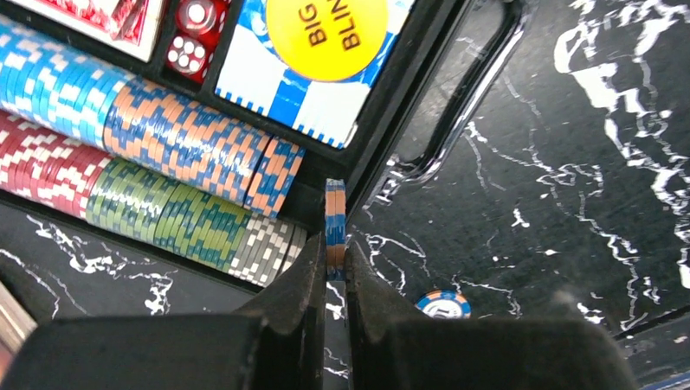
Input: Measured from the camera, is the surface at (x=332, y=219) farther than the surface at (x=638, y=253)? (Y/N)
Output: N
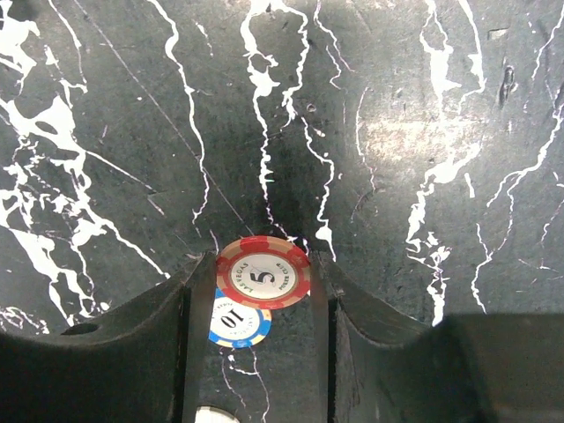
Input: Measured from the camera, is the surface at (x=288, y=398) farther than the surface at (x=463, y=49)? (Y/N)
Output: Y
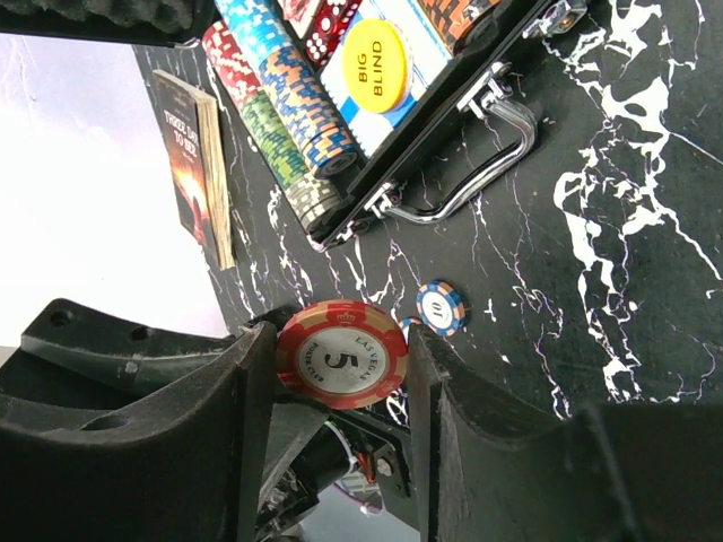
Input: Measured from the camera, is the surface at (x=390, y=76) farther than the surface at (x=66, y=282)? (Y/N)
Output: N
